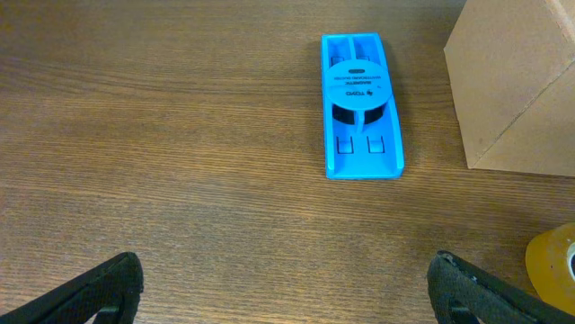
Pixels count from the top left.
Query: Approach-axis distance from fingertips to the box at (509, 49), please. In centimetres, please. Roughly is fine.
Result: Roughly 11 cm ahead of the tips.
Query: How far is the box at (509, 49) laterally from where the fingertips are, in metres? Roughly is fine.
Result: Just about 0.13 m right.
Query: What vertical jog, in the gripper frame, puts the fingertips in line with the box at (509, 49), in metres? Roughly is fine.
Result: It's 0.06 m up in the gripper's frame.
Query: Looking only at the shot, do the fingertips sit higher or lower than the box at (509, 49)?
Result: The fingertips are lower in the shot.
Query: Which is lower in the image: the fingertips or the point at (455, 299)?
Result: In the image, the point at (455, 299) appears lower than the fingertips.
